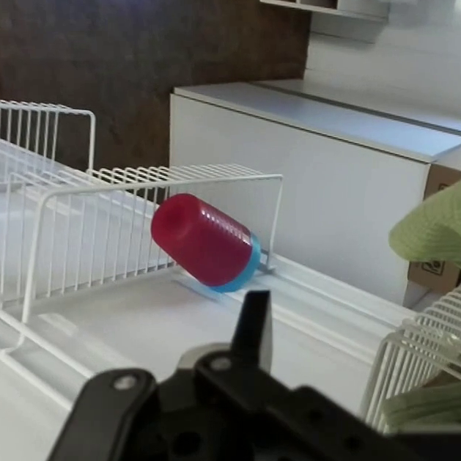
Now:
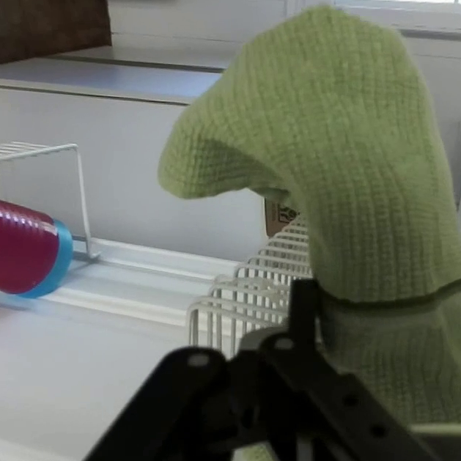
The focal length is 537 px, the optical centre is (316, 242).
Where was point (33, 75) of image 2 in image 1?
[237, 97]
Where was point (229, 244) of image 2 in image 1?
[369, 279]
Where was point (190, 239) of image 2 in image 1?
[335, 266]
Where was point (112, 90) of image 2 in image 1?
[299, 122]
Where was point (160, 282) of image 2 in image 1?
[321, 304]
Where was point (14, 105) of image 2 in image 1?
[216, 121]
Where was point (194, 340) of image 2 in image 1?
[373, 364]
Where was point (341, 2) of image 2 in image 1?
out of view
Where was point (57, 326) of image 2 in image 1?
hidden
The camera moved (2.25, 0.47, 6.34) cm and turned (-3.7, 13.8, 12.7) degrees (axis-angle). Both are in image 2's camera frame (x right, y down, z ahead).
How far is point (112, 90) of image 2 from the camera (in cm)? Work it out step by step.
Match in image 1: (299, 122)
Lens distortion: small
Without the rotation = (299, 122) rotated by (3.7, -13.8, -12.7) degrees = (133, 101)
Shift in x = 133 - 112 = 21 px
Pixels from centre = 133 - 316 = -183 px
Depth = (focal length * move right - pixels from centre * move ahead) / shift = (537 * 2.25 - (-183) * 6.34) / 21 = (1208.25 - (-1160.22)) / 21 = 2368.47 / 21 = 112.8 cm
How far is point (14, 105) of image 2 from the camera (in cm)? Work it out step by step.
Match in image 1: (216, 121)
Lens distortion: small
Without the rotation = (216, 121) rotated by (3.7, -13.8, -12.7) degrees = (39, 115)
Shift in x = 39 - 14 = 25 px
Pixels from centre = 39 - 316 = -277 px
Depth = (focal length * move right - pixels from centre * move ahead) / shift = (537 * 2.25 - (-277) * 6.34) / 25 = (1208.25 - (-1756.18)) / 25 = 2964.43 / 25 = 118.6 cm
